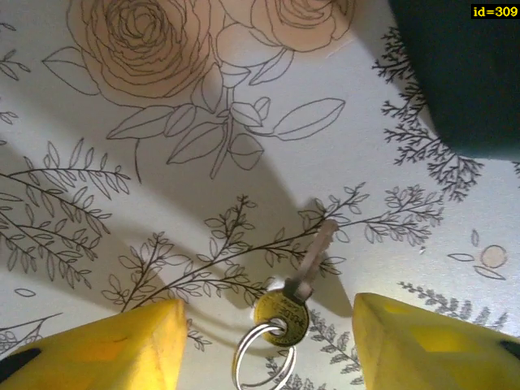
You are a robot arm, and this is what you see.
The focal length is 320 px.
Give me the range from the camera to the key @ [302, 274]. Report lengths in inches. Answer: 4
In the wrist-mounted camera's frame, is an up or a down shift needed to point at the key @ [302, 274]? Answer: up
